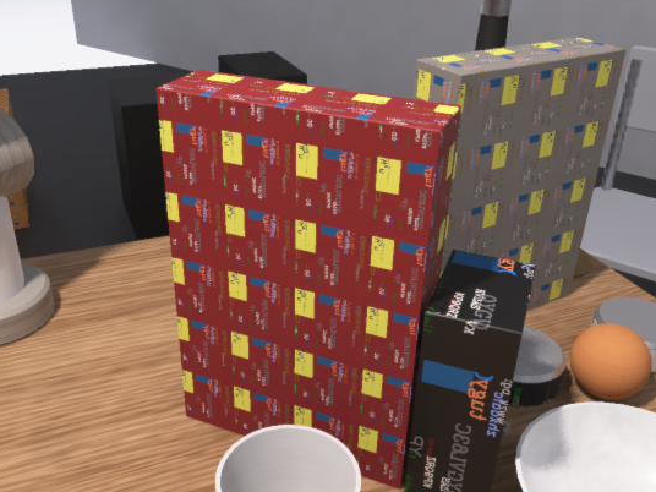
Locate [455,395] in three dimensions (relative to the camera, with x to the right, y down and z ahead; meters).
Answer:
(0.085, 0.101, 0.465)

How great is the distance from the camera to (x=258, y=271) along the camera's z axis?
0.484 meters

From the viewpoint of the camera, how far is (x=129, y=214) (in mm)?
2680

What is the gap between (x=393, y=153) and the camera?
0.405m

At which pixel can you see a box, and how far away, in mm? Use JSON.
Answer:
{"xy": [466, 378], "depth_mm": 455}

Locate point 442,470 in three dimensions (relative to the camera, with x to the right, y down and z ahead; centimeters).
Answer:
(8.2, 16.2, 49.9)

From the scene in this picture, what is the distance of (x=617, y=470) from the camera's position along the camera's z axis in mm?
539

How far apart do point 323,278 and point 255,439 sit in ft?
0.391

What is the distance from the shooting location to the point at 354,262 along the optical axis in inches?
17.71

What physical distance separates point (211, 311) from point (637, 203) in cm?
163.5

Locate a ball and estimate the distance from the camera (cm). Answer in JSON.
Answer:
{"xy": [611, 361], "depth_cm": 58.9}

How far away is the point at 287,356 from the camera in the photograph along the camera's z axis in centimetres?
51.0

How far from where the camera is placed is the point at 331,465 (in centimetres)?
46.9

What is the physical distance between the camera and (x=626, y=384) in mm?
590

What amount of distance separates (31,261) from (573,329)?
614mm

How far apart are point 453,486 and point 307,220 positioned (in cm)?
22.3
